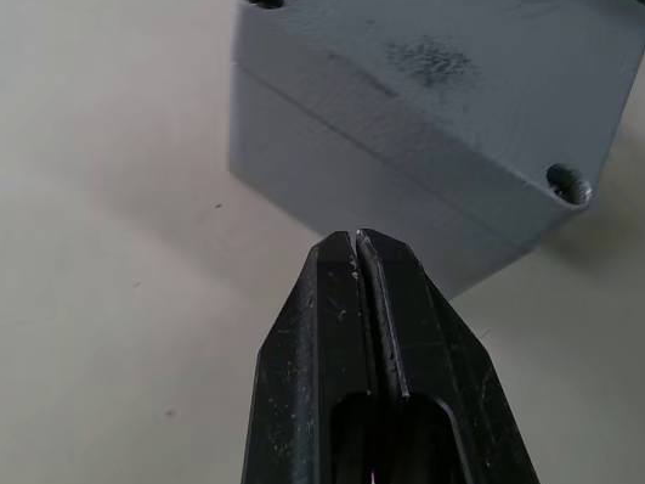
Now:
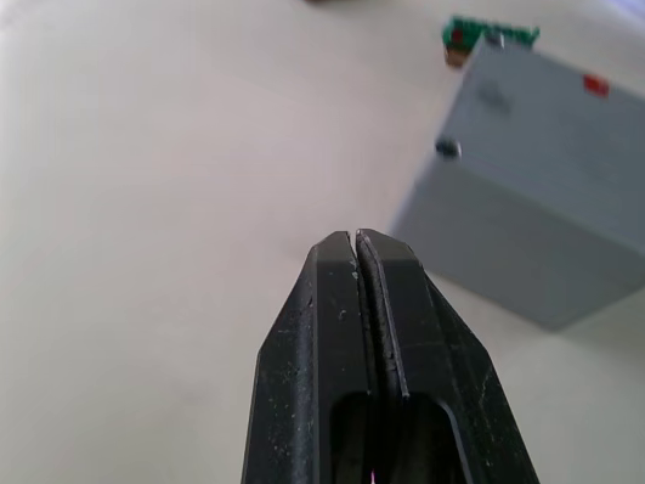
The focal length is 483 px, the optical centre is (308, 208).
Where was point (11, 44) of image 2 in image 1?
out of view
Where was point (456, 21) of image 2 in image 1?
out of view
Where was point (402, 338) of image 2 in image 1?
on the gripper
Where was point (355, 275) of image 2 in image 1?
on the gripper
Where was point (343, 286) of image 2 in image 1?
on the gripper
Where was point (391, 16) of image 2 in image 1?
out of view
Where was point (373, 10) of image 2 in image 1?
out of view
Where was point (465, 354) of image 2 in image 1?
on the gripper
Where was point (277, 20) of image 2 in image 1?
out of view
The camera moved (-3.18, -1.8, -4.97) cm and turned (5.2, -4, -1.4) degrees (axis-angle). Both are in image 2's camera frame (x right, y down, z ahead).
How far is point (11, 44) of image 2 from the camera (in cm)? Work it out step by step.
In image 1: out of view, so can't triangulate
Depth ≈ 22.2 cm
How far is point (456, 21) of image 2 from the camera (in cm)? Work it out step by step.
In image 1: out of view, so can't triangulate
Depth ≈ 25.4 cm
